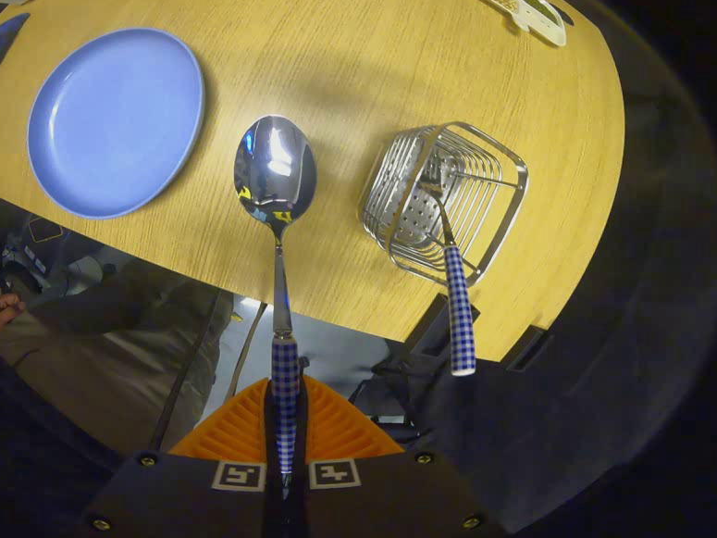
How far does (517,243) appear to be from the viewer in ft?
1.026

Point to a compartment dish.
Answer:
[515, 2]

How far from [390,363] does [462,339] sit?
123.7 cm

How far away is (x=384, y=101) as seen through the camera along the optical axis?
227mm

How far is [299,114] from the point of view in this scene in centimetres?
22.0

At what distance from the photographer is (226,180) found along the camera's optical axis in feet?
0.761

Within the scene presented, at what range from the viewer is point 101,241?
0.741 feet

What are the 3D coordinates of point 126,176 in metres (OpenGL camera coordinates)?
(-0.202, 0.097, -0.200)

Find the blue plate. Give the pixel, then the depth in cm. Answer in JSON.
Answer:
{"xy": [117, 122], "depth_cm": 17.8}

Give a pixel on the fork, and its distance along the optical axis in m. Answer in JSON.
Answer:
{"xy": [455, 287], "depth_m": 0.174}

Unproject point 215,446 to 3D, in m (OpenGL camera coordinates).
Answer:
(-0.042, -0.067, -0.074)

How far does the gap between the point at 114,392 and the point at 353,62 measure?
0.440 meters

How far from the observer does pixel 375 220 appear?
25.2cm

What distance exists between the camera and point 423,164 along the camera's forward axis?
0.158 meters

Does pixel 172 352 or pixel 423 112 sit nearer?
pixel 423 112

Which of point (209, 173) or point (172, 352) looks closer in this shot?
point (209, 173)

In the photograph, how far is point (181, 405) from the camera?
29.2cm

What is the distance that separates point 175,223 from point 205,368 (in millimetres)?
288

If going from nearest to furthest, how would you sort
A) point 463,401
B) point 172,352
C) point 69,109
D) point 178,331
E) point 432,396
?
point 69,109 < point 172,352 < point 178,331 < point 463,401 < point 432,396

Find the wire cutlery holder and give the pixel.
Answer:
[451,194]

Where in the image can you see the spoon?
[276, 167]

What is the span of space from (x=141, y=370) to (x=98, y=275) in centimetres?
95.5

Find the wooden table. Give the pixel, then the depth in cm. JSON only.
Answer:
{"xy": [337, 37], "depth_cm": 19.3}
